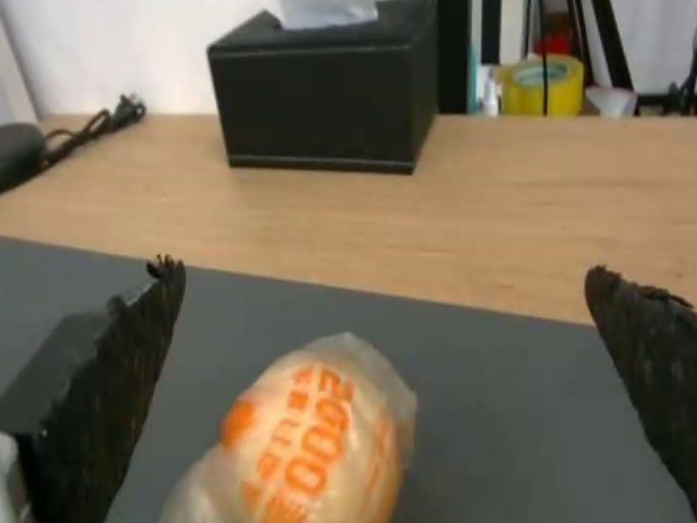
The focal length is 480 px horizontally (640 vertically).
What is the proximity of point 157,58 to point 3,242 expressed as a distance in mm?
276

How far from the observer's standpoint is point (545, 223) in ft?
1.164

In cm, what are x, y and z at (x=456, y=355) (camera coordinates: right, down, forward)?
(6.3, 4.1, 27.5)

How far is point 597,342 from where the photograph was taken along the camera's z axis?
0.266 meters

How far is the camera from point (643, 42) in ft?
7.604

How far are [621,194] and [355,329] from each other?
22.9cm

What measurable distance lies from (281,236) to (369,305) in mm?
112

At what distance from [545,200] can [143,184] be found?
400 mm

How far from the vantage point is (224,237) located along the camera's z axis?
407 mm

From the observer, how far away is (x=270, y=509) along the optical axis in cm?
17.9

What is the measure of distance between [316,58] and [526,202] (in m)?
0.203

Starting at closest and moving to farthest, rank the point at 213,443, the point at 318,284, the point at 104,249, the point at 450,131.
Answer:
the point at 213,443, the point at 318,284, the point at 104,249, the point at 450,131

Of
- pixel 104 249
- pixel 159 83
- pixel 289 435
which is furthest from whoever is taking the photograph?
pixel 159 83

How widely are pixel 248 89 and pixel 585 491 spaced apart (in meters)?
0.381

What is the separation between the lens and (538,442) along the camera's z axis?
229 mm

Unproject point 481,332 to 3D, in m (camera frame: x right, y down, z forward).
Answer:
(0.079, 0.032, 0.284)

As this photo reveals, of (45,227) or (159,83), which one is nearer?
(45,227)

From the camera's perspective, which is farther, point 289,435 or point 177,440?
point 177,440

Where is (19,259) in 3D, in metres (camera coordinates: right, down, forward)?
(-0.302, -0.002, 0.430)

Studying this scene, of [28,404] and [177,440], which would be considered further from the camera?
[177,440]

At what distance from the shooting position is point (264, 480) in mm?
183

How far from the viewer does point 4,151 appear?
1.875 feet

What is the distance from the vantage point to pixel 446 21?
2.037 feet
